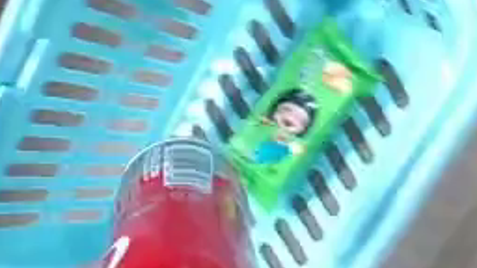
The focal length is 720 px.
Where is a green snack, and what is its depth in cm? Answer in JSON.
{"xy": [299, 114], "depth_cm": 47.7}
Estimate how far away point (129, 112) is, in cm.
50.6
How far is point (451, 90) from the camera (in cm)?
30.7
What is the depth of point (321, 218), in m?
0.51
